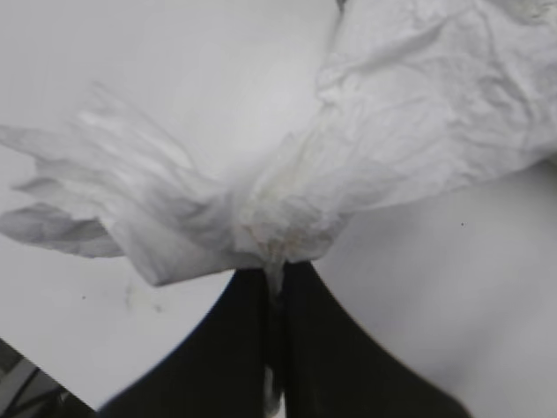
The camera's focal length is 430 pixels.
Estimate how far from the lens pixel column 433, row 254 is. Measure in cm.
Approx. 21.3 cm.

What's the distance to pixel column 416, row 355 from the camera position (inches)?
Approx. 8.6 in.

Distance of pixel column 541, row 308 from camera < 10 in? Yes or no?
Yes.

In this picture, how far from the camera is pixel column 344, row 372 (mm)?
Approx. 67 mm.

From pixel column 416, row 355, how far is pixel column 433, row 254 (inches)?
Approx. 2.0 in.

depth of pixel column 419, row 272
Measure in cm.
Approx. 21.5 cm.

